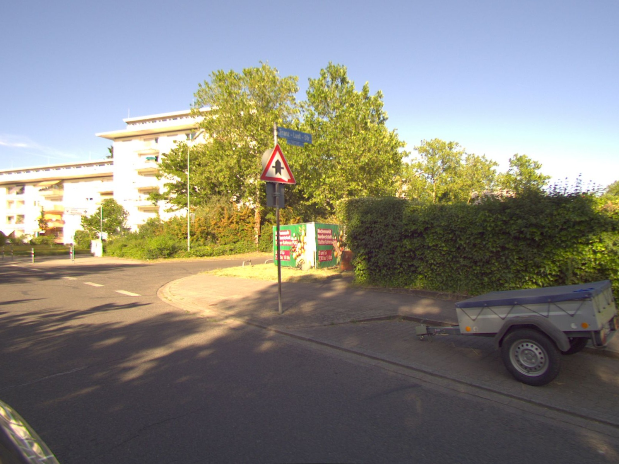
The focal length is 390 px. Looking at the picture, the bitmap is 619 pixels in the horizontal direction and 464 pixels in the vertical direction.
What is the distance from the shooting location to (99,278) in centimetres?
1146

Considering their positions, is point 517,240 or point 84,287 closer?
point 517,240

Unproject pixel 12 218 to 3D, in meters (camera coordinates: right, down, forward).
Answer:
(-58.08, -2.59, 77.39)

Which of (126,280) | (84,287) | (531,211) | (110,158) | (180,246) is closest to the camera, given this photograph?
(531,211)

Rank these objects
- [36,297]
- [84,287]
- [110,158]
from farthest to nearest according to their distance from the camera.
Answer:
[110,158] → [84,287] → [36,297]

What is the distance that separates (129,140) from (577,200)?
217 ft

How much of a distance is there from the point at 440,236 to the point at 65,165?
262 feet

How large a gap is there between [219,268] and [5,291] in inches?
219

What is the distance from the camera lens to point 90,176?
68.1m

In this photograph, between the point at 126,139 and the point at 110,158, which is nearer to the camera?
the point at 126,139

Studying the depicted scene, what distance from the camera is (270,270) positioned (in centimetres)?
1176

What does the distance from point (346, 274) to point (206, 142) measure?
73.5 ft

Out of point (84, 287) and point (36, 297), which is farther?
point (84, 287)

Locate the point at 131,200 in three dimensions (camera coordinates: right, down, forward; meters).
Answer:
(-28.09, -4.81, 62.04)

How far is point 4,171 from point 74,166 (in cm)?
2034

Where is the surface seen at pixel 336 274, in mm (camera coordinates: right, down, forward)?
(705, 1078, 10019)

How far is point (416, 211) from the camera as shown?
8.92 m

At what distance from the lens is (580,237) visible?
665 cm

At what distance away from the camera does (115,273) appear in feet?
42.0

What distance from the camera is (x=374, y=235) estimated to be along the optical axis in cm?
994

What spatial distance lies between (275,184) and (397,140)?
2484 centimetres

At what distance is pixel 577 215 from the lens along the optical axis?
6691 mm

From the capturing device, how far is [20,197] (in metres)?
76.0
